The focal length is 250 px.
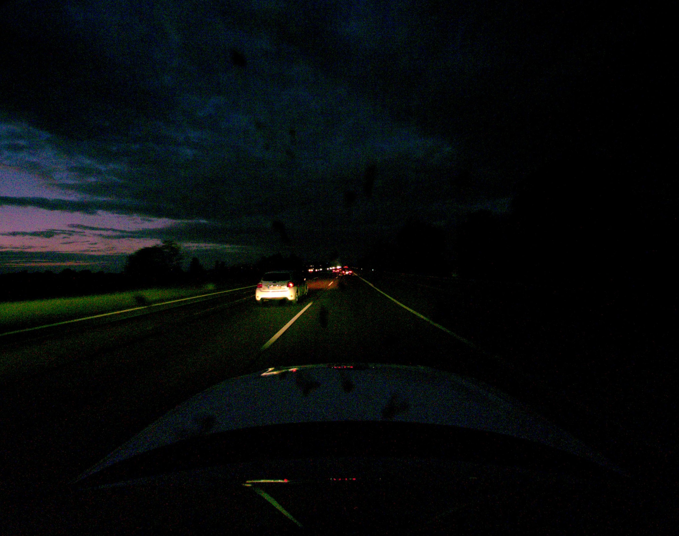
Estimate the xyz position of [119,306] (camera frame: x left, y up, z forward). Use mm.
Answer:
(9468, -1653, 10713)

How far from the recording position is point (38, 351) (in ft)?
12.7

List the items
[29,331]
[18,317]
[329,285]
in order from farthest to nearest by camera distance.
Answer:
[329,285] > [18,317] > [29,331]

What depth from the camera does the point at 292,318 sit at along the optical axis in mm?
7732

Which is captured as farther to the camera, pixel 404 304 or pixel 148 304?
pixel 148 304

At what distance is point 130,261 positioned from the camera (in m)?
41.9

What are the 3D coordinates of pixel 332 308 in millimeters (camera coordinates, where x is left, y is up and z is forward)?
(454, -1575, 9540)

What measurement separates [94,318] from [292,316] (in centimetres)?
659

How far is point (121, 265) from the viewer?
41589mm

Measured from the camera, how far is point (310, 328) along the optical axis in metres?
6.48

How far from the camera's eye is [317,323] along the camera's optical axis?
6.96m

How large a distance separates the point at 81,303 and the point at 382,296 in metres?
12.2

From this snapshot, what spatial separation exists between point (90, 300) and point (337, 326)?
32.4ft

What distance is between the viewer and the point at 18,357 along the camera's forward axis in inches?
143

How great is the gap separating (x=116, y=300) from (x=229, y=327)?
25.2 feet

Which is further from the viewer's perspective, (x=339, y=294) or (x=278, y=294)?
(x=339, y=294)

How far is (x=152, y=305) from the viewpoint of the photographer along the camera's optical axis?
1155cm

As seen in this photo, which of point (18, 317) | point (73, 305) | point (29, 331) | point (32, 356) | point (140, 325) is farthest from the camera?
point (73, 305)

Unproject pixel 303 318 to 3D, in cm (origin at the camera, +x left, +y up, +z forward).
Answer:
(124, -155, 769)

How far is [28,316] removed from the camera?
7.62 m

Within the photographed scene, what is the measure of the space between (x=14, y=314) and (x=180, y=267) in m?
48.9

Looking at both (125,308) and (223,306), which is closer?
(223,306)

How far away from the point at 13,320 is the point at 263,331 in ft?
24.9
